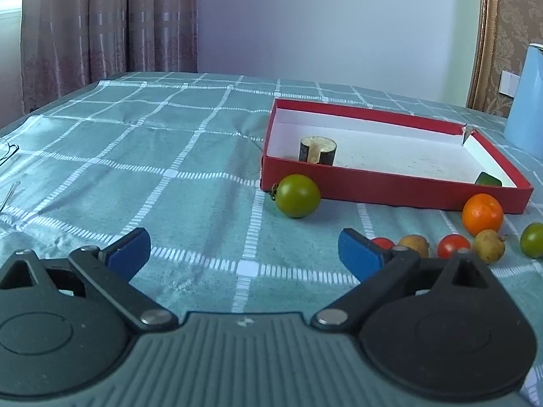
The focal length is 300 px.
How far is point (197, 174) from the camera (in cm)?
28.6
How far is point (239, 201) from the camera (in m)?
0.249
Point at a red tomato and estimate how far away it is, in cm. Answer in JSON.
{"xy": [450, 244], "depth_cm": 17.7}
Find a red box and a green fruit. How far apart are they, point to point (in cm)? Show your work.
Red box: pixel (392, 158), depth ≈ 33.6 cm
Green fruit: pixel (296, 195), depth ≈ 22.2 cm
Offset in the image plane ≈ 14.4 cm
Depth offset = 33.6 − 22.2 = 11.4 cm
Straight-line distance = √(offset in the image plane² + depth offset²) = √(14.4² + 11.4²) = 18.4 cm
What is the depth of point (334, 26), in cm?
109.5
